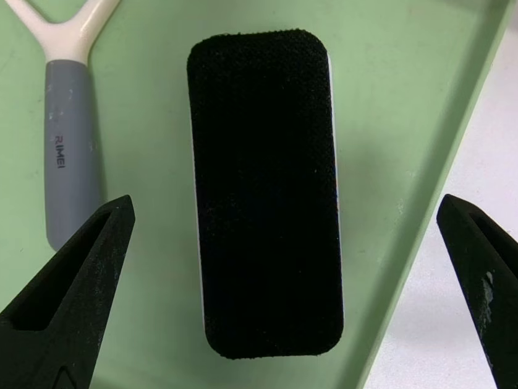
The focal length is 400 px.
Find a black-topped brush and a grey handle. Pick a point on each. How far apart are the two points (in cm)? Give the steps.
Black-topped brush: at (265, 123), depth ≈ 15.7 cm
Grey handle: at (65, 155), depth ≈ 16.8 cm
Offset in the image plane ≈ 8.4 cm
Depth offset = 16.8 - 15.7 = 1.1 cm
Straight-line distance = √(offset in the image plane² + depth offset²) = √(8.4² + 1.1²) = 8.5 cm
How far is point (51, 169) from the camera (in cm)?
16.9
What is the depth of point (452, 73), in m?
0.180
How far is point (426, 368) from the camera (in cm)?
18.7
